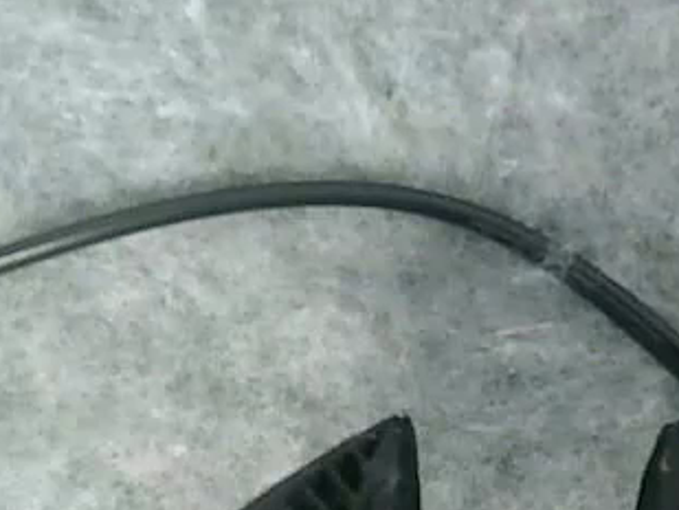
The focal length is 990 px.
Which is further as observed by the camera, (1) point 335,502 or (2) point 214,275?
(2) point 214,275

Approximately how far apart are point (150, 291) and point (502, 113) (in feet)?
0.169

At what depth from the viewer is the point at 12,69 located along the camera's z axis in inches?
5.29

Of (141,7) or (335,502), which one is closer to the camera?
(335,502)

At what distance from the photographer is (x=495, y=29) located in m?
0.128

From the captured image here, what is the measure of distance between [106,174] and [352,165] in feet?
0.102

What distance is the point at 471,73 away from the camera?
0.128m

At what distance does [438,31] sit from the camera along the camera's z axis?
0.128 m

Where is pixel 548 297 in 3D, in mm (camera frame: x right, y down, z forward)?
(28, 6, 130)

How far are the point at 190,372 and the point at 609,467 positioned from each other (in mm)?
58

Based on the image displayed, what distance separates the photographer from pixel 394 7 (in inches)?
5.07

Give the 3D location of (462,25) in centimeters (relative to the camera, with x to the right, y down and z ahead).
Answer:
(1.6, -3.0, 12.8)

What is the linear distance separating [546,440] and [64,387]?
6.4 centimetres

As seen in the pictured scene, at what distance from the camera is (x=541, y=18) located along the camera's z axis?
0.127 metres

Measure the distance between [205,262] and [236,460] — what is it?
0.088ft

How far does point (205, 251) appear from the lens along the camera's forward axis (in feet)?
0.439

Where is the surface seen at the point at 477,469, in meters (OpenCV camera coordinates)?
(0.019, 0.029, 0.133)

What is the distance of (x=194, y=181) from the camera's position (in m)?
0.133

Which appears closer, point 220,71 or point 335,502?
point 335,502

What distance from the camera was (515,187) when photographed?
129mm
